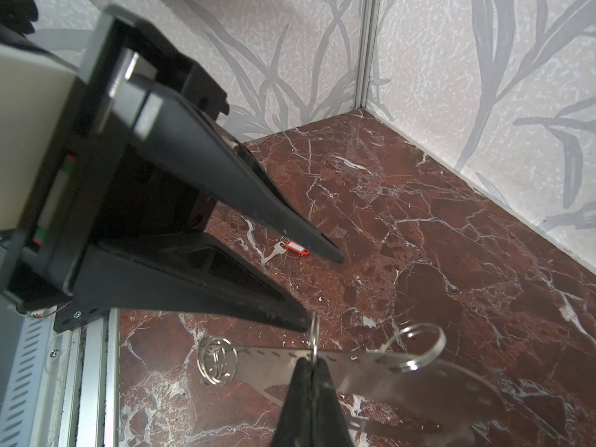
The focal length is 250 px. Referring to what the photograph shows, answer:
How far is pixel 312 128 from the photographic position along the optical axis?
0.735 meters

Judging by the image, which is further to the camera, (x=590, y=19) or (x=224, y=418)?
(x=590, y=19)

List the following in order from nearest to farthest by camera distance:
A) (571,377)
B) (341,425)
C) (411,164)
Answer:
(341,425) < (571,377) < (411,164)

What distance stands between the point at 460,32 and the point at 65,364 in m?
0.859

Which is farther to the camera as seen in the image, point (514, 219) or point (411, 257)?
point (514, 219)

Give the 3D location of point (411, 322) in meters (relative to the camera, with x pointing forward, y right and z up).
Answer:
(0.361, 0.166, -0.136)

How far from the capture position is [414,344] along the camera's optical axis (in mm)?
342

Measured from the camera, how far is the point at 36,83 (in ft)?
0.240

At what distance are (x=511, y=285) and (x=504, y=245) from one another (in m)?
0.080

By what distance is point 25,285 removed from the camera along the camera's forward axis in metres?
0.092

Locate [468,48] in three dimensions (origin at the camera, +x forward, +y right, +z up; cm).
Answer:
(49.5, 34.5, 33.1)

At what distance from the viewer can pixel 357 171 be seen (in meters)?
0.596

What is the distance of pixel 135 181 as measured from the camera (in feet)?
0.293

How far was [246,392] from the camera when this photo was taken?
0.321 metres

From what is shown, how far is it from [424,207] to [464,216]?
76 mm

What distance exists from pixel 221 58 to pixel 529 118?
661 mm

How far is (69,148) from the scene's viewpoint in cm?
8.4

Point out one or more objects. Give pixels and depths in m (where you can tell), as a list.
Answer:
- red marble counter [443,239]: 0.452 m
- red-tagged key [295,247]
